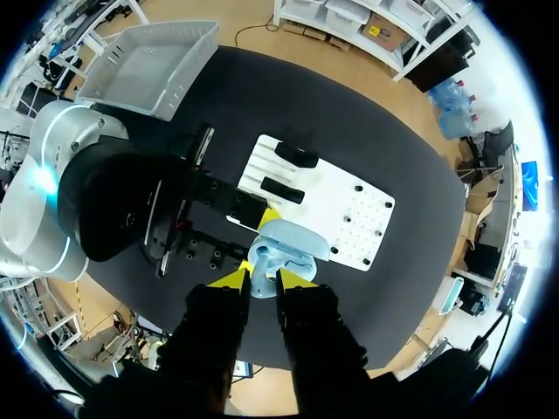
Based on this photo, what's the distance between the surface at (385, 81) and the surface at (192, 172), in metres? 1.717 metres
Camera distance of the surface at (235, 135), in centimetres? 30.6 centimetres
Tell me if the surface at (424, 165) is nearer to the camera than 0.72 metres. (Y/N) Y
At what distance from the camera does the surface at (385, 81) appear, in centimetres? 105.9 centimetres
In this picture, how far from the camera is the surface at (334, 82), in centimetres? 31.0 centimetres
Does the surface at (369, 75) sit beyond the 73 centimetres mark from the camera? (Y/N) Y
